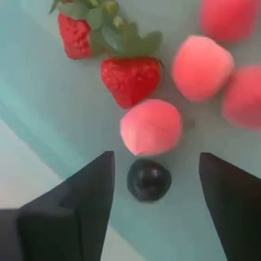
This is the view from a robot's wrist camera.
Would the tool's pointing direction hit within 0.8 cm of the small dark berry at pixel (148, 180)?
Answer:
No
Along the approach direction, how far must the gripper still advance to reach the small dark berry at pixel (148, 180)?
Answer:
21 mm
